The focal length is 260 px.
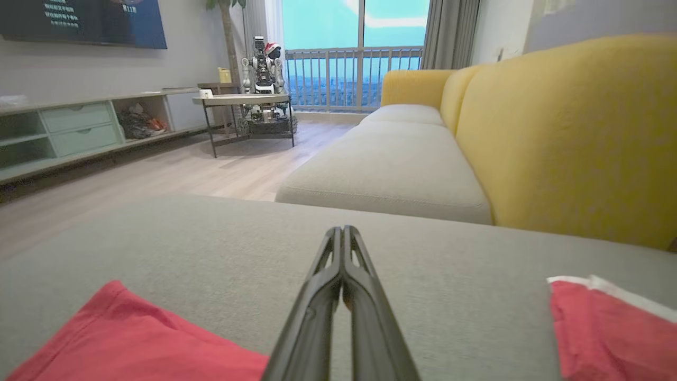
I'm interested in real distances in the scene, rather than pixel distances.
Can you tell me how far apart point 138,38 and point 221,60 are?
110.5cm

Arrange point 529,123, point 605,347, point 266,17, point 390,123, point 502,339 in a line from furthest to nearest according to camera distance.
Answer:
point 266,17 → point 390,123 → point 529,123 → point 502,339 → point 605,347

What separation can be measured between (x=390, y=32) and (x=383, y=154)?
129.46 inches

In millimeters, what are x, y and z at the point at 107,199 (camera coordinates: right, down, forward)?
(-1328, 53, 1479)

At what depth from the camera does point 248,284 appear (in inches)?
11.55

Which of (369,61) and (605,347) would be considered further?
(369,61)

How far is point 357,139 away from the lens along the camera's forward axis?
1.08m

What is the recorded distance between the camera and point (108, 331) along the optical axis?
213mm

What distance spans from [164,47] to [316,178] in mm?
2794

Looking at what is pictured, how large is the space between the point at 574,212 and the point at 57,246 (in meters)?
0.89

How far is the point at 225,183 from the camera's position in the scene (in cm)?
164.3

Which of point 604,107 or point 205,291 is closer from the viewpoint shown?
point 205,291

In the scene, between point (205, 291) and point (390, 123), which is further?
point (390, 123)

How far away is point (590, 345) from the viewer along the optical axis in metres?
0.19

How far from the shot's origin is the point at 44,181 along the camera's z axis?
5.920 ft

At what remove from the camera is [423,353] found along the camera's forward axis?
21.8 centimetres

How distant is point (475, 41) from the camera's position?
280.7 centimetres

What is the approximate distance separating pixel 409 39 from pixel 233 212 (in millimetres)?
3721

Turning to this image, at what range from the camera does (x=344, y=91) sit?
152.72 inches

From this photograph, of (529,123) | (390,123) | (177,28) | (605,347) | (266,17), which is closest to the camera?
(605,347)

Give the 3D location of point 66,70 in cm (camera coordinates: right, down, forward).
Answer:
(-207.4, -92.5, 190.1)

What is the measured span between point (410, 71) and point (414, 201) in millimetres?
2339

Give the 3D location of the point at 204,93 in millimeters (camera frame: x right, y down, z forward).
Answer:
(-1066, -773, 2079)
